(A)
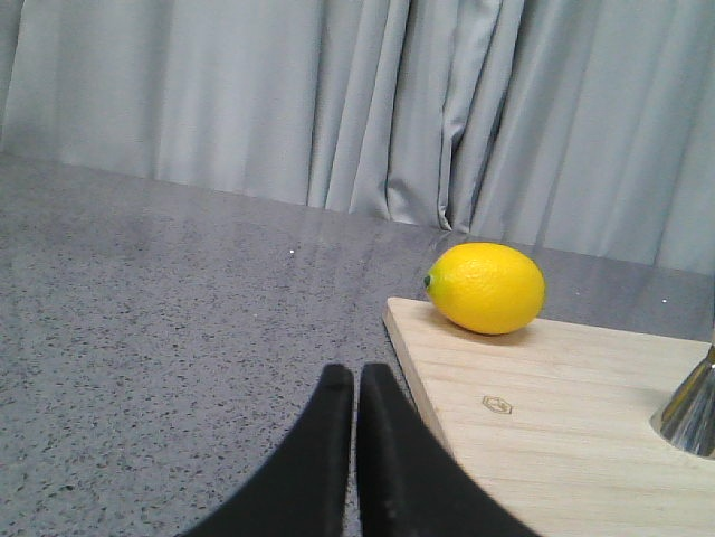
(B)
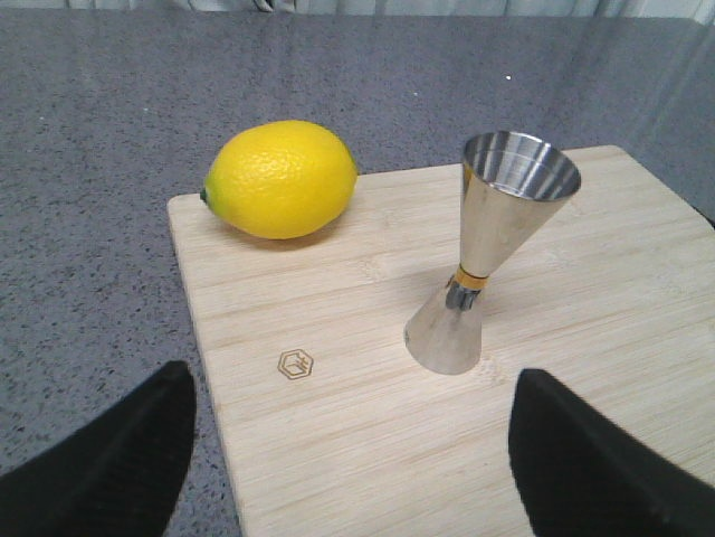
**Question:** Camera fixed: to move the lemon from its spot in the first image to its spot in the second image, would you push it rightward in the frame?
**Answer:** no

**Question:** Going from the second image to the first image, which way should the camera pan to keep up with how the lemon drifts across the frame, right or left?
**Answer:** right

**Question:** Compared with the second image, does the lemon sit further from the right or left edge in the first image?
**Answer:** left

